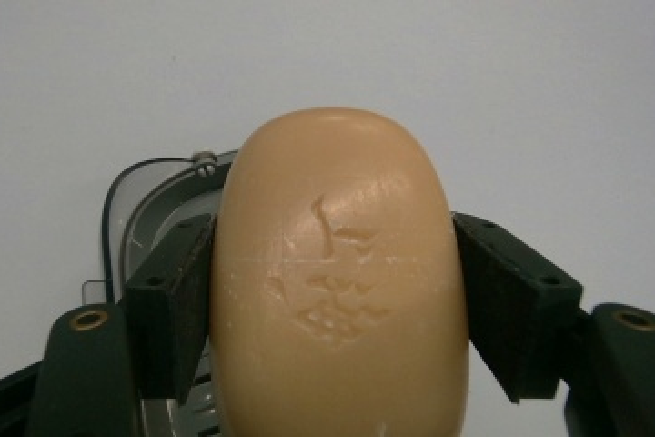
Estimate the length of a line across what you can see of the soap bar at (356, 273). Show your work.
Physical size ≈ 5.2 cm
Edges: (213, 273), (461, 273)
Size in the image = 461 - 213 = 248 px
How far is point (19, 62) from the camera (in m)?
0.243
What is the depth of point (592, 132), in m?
0.260
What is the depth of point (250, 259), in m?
0.080
